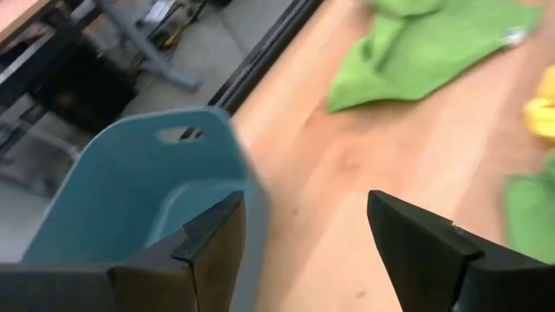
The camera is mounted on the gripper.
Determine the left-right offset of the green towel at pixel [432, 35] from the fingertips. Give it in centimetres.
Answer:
It's 18.5 centimeters to the right.
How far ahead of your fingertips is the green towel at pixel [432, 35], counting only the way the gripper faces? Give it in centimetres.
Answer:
That'd be 29.6 centimeters.
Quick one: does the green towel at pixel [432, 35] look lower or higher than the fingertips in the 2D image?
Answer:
In the 2D image, the green towel at pixel [432, 35] appears higher than the fingertips.
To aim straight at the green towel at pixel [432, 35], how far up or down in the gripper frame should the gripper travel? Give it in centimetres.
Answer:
That's 8.2 centimeters up, gripper frame.
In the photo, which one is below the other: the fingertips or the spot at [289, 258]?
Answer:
In the photo, the spot at [289, 258] is below the fingertips.
